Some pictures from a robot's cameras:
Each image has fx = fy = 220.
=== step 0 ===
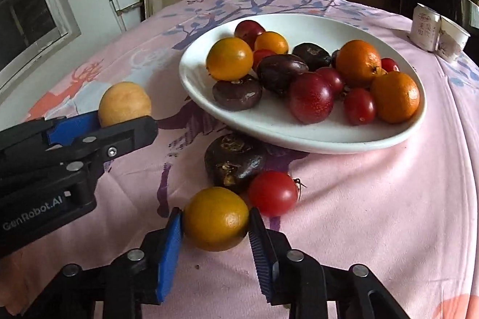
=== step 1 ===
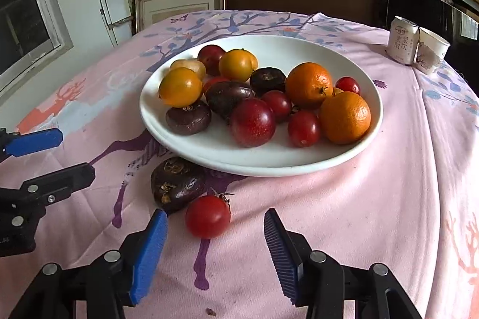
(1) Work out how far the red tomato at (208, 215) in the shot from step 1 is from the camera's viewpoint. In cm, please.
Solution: 13.8
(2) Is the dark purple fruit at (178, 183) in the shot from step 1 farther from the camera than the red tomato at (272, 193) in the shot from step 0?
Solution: Yes
